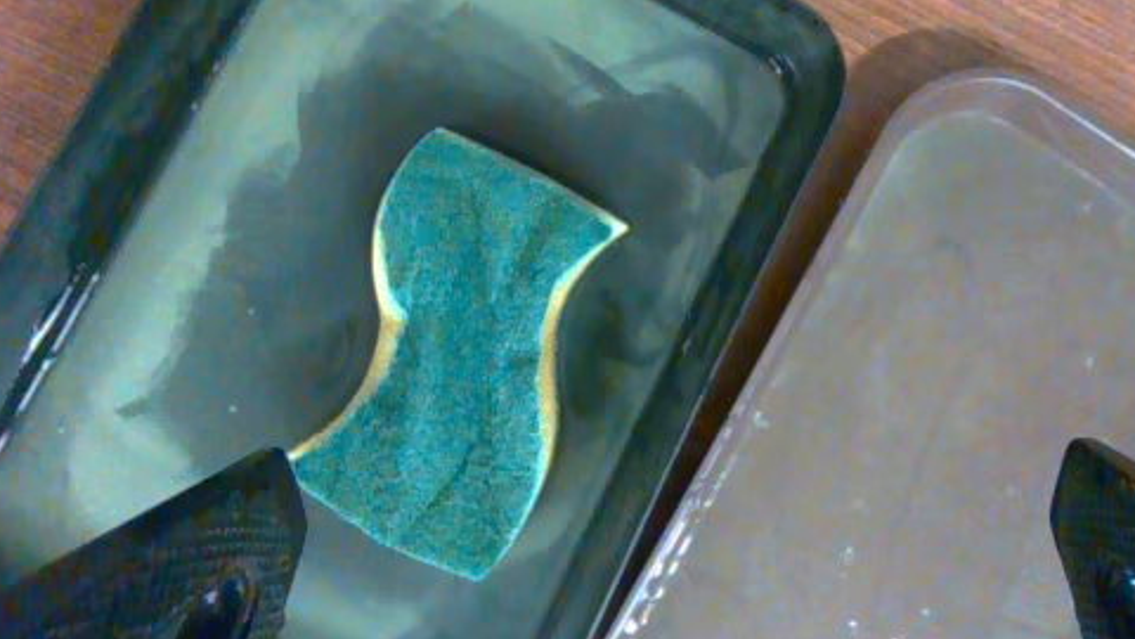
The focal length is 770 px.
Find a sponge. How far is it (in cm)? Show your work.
Pixel: (426, 462)
Edge pixels: (390, 547), (523, 165)
Apparent size = √((523 - 390)² + (547 - 165)²) = 404 px
True size ≈ 11.4 cm
Distance from the camera = focal length × true size / apparent size = 770 × 11.4 / 404 = 21.7 cm
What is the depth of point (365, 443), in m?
0.22
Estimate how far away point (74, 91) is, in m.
0.24
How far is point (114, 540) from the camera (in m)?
0.07
